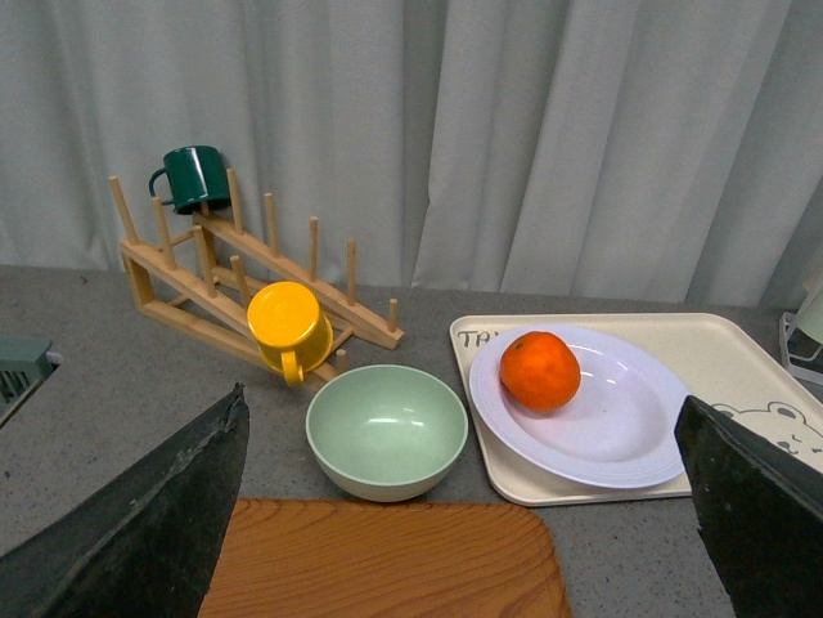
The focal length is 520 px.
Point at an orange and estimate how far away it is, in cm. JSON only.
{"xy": [538, 366], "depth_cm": 48.1}
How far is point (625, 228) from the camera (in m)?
0.68
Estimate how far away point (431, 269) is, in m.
0.71
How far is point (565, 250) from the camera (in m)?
0.69
